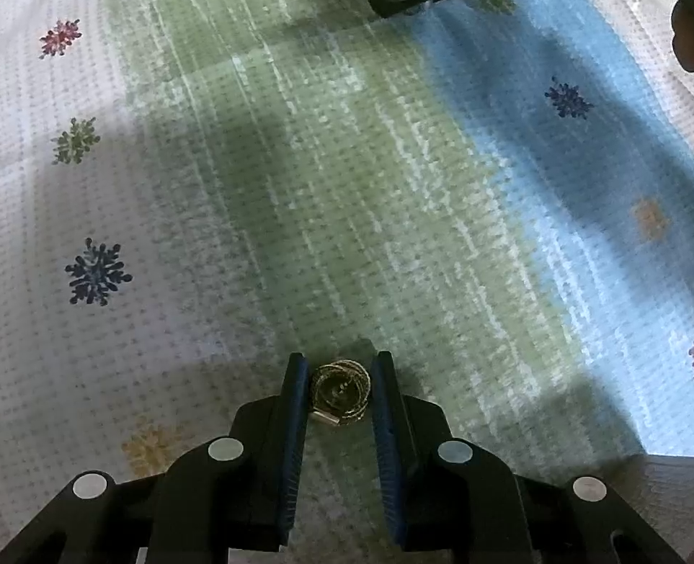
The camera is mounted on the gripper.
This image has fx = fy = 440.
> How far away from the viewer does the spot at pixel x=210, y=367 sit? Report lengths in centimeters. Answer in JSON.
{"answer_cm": 12.3}
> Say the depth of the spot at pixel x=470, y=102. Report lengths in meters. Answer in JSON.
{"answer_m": 0.149}
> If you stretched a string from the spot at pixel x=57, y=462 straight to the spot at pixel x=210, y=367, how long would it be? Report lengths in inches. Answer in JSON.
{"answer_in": 2.5}
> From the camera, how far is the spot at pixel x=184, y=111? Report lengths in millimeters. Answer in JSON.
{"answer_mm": 141}
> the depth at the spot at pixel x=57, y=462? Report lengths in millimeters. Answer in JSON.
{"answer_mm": 109}
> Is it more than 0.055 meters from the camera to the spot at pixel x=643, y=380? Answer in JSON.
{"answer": true}
